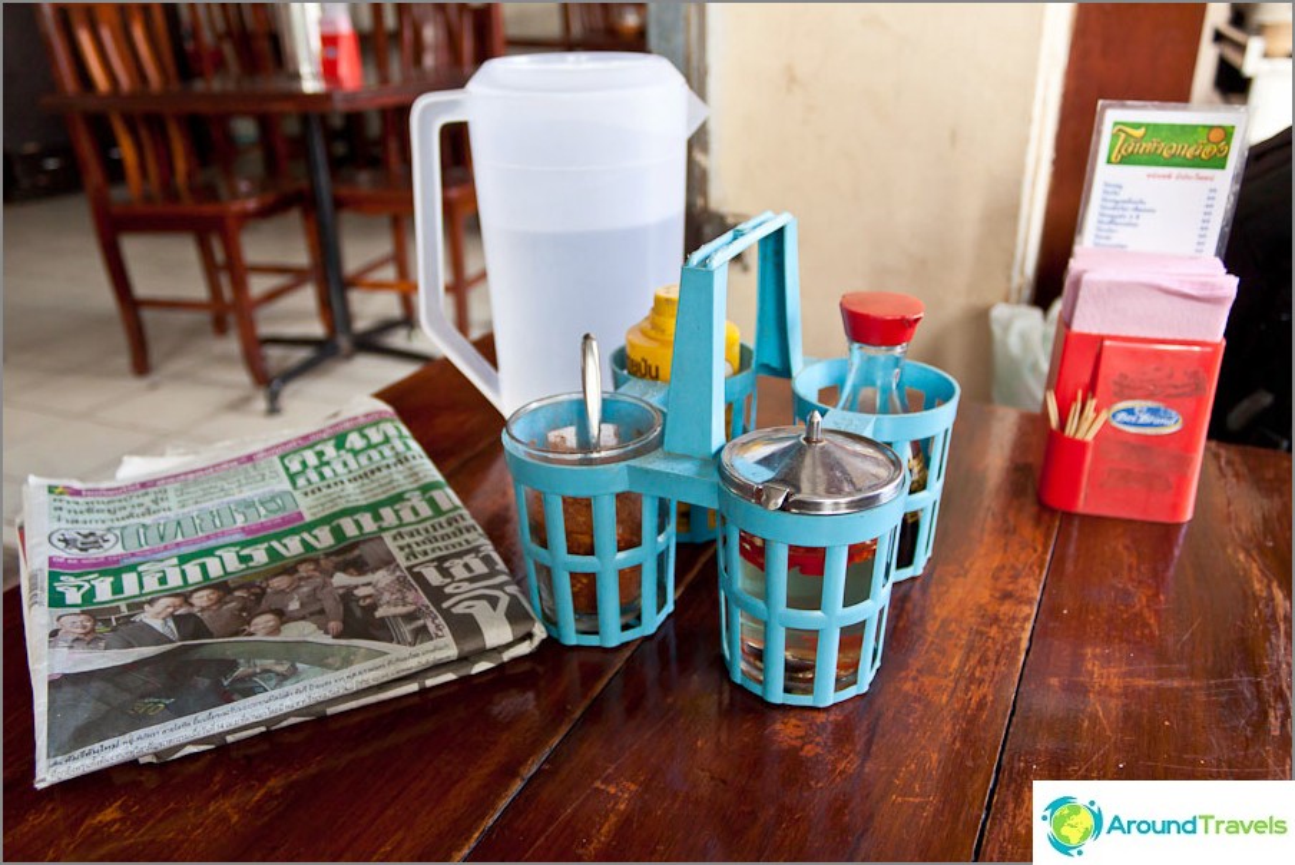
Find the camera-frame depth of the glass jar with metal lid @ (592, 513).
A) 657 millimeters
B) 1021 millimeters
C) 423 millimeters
A

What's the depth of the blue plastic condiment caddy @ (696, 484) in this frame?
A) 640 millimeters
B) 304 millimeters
A

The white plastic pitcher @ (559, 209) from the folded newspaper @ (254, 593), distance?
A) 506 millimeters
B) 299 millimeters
B

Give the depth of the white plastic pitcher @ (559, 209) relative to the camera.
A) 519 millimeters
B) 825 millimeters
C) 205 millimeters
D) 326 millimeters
B

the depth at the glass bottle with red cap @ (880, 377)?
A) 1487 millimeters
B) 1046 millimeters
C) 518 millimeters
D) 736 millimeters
D

